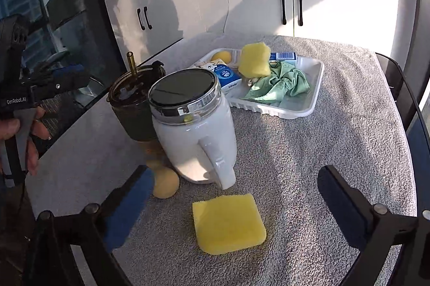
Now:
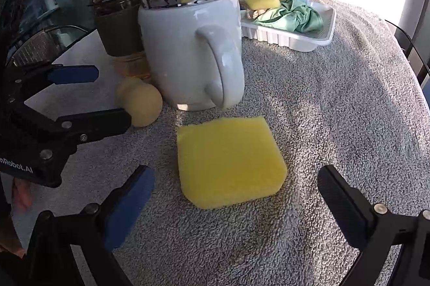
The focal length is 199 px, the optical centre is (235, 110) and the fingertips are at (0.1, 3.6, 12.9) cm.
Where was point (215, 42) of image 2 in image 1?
[210, 152]
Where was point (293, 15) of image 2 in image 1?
[282, 84]
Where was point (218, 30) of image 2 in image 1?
[213, 142]
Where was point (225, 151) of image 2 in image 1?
[225, 220]
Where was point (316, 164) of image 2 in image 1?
[292, 221]
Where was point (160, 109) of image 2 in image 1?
[178, 185]
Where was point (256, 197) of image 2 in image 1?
[248, 246]
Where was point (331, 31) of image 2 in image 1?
[316, 95]
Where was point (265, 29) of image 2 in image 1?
[257, 105]
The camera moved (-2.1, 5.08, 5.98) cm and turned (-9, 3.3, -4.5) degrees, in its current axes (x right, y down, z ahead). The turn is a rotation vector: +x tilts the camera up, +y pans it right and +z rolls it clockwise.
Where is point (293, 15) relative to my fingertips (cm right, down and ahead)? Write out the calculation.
Match in image 1: (282, 84)
Lens distortion: too large to triangulate
Depth: about 25.7 cm
Right of the camera: about 8.5 cm
Down from the camera: about -13.8 cm
From the fingertips = (right, down, depth) - fingertips = (8.5, -13.8, 25.7) - (0.1, 3.6, 12.9) = (8.4, -17.4, 12.8) cm
Between the fingers? no
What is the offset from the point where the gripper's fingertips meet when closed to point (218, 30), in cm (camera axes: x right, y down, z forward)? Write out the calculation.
Match in image 1: (213, 142)
Lens distortion: too large to triangulate
Depth: about 11.9 cm
Right of the camera: about -1.1 cm
Down from the camera: about -5.0 cm
From the fingertips = (right, down, depth) - fingertips = (-1.1, -5.0, 11.9) - (0.1, 3.6, 12.9) = (-1.2, -8.6, -1.0) cm
Between the fingers? no
